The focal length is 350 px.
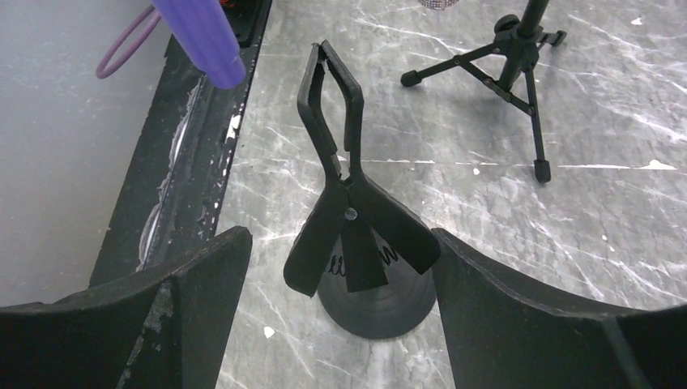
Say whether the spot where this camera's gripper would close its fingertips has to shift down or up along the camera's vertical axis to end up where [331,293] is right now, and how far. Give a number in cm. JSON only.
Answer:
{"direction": "down", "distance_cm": 7.0}

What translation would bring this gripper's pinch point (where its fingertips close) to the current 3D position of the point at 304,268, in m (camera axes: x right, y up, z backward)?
(-0.009, -0.005, 0.037)

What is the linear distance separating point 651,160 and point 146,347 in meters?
0.414

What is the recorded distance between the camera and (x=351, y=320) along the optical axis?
11.80 inches

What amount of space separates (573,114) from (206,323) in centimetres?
38.1

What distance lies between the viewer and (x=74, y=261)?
0.357 m

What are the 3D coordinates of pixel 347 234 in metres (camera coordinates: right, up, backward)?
(-0.001, -0.014, -0.115)

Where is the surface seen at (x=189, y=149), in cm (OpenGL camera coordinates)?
(-18.0, 4.9, -39.2)

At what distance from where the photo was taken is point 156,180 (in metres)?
0.380

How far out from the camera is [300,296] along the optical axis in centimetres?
31.9

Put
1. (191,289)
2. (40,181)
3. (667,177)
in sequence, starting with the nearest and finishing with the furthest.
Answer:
1. (191,289)
2. (667,177)
3. (40,181)

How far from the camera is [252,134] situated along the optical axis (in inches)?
15.43

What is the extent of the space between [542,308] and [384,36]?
414 millimetres

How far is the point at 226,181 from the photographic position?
0.374m

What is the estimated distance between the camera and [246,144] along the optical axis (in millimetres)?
388

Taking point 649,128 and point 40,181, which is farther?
point 40,181

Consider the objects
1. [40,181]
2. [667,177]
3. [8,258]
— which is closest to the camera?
[667,177]

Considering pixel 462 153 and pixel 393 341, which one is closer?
pixel 393 341

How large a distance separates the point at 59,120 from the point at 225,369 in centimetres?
37.6

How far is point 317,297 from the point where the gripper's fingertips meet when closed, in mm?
185

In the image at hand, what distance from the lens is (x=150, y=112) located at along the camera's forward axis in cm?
41.8

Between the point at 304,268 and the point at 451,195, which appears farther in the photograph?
the point at 451,195

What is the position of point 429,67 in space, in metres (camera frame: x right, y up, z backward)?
(0.082, 0.128, -0.359)

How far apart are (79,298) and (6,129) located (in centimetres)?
53.1

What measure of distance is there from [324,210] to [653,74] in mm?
424

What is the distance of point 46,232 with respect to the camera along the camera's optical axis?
37.4 centimetres

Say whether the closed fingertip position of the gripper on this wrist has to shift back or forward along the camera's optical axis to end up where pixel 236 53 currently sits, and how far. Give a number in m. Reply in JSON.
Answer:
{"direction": "forward", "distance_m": 0.071}
